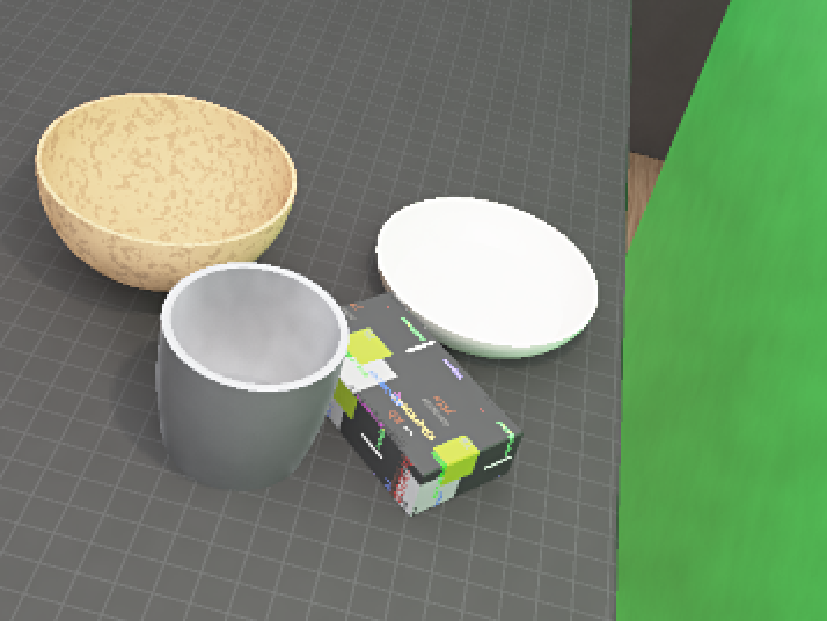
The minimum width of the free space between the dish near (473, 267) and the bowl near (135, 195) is 0.059 m.
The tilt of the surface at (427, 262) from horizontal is 0°.
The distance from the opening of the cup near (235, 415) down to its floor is 0.066 m.
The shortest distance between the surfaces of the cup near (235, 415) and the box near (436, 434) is 0.007 m.
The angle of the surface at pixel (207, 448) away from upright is 7°.
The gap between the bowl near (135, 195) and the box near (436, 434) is 0.041 m.
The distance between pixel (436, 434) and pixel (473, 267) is 0.174 m.
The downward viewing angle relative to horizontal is 40°.
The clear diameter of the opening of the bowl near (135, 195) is 0.131 m.
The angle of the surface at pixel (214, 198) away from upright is 44°.
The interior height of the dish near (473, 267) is 0.022 m.
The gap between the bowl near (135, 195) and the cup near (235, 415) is 0.024 m.
